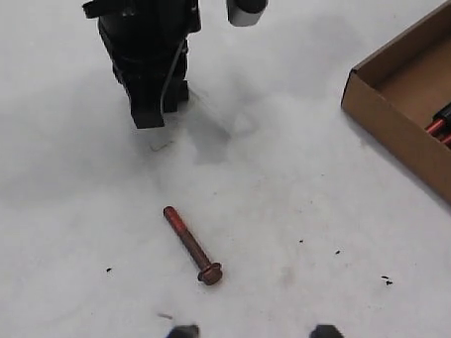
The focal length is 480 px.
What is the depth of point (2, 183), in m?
0.39
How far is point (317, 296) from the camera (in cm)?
36.3
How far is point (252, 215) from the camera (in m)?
0.38
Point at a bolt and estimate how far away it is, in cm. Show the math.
Pixel: (211, 273)
Endpoints: (178, 213), (215, 283)
Apparent size = sqrt((215 - 178)^2 + (283 - 213)^2) = 79 px
True size: about 6.3 cm
Distance = focal length * true size / apparent size = 480 * 6.3 / 79 = 38.3 cm
